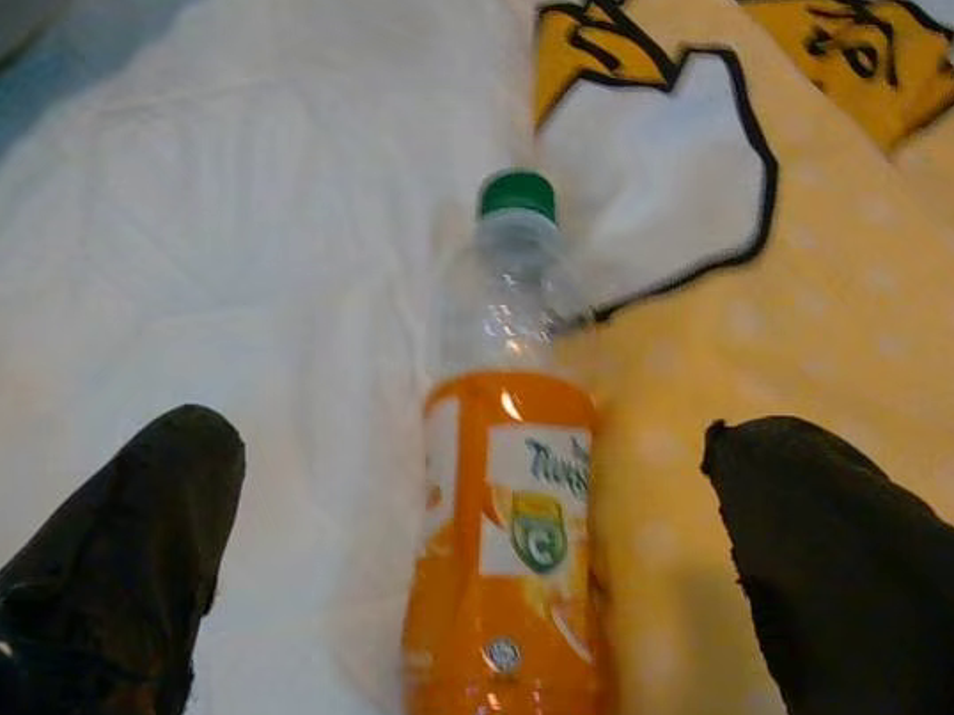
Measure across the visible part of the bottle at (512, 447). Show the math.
Real size ≈ 4.4 cm
Opposite edges: (426, 451), (589, 445)
Size in the image = √((589 − 426)² + (451 − 445)²) = 163 px
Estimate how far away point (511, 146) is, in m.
0.29
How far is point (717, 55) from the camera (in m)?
0.26
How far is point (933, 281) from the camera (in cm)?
22.2
